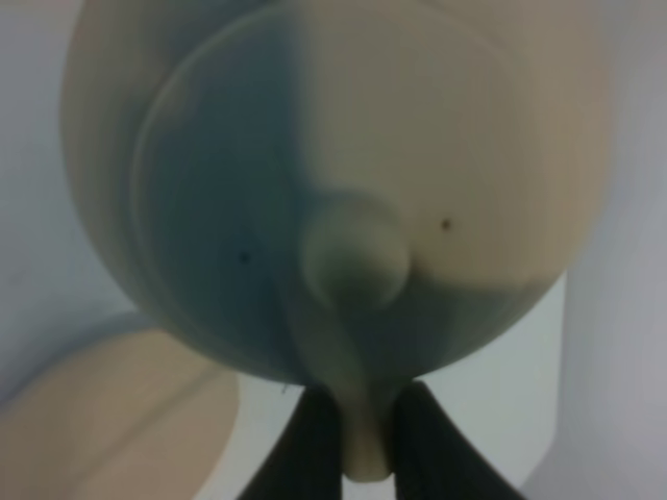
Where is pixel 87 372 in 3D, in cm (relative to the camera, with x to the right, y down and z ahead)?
(-9.1, 4.4, 23.4)

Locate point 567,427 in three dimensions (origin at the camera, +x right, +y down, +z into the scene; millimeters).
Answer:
(251, 192, 696)

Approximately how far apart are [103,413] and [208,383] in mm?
49

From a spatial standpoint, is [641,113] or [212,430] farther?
[641,113]

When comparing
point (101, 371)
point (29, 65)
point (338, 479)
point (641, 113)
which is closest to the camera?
point (338, 479)

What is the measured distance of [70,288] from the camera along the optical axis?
0.717 ft

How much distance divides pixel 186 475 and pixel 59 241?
0.137 meters

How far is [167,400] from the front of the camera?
26.7 cm

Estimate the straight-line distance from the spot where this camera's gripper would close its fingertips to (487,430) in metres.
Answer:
0.476

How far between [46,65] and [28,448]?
0.131 metres

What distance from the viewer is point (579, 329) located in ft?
1.962

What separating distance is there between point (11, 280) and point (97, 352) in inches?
1.75

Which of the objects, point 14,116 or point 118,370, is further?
point 118,370

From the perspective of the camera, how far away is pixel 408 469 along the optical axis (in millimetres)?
96

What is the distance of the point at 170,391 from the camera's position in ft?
0.873

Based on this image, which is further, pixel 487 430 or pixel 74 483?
pixel 487 430

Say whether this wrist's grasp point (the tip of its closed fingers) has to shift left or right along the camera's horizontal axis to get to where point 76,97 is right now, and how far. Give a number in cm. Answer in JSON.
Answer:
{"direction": "left", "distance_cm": 7.9}

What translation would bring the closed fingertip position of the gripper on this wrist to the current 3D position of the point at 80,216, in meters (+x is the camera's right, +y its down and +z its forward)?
(-0.086, -0.041, 0.089)

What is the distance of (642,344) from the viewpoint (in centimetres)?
54.9

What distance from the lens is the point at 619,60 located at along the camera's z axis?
1.410 ft

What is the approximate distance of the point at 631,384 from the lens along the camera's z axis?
588mm

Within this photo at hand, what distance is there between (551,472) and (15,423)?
2.257 ft

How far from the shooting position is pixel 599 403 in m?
0.636

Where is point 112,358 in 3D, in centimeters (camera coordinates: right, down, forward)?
(-8.4, 4.0, 24.0)

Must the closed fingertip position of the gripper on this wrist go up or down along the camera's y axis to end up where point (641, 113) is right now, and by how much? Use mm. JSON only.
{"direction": "up", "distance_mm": 126}

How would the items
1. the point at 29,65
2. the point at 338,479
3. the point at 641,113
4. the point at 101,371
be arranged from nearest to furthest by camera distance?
the point at 338,479, the point at 29,65, the point at 101,371, the point at 641,113

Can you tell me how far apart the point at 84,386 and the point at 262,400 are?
98mm
